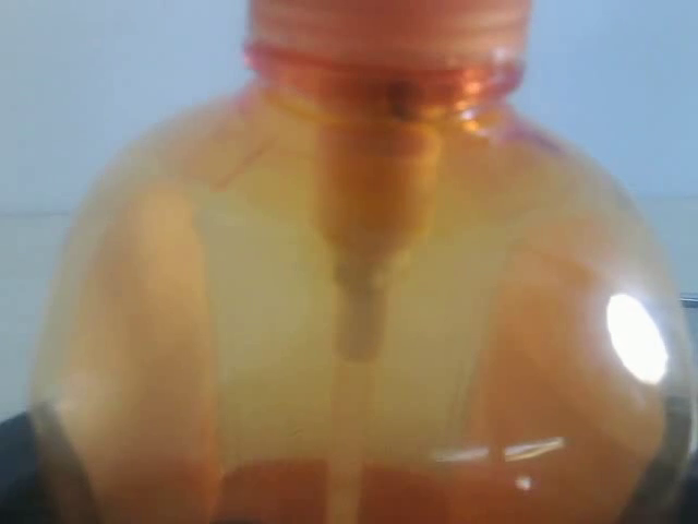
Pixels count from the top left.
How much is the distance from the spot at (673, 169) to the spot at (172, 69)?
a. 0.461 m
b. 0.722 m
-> a
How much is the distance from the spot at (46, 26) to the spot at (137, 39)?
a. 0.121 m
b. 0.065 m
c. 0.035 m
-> b
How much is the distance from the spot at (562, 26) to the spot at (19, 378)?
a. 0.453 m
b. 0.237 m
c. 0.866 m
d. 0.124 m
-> a
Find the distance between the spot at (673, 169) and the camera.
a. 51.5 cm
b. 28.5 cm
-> a
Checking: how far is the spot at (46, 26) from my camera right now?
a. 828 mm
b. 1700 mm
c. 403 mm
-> c
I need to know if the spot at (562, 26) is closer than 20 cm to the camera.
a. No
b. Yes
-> a
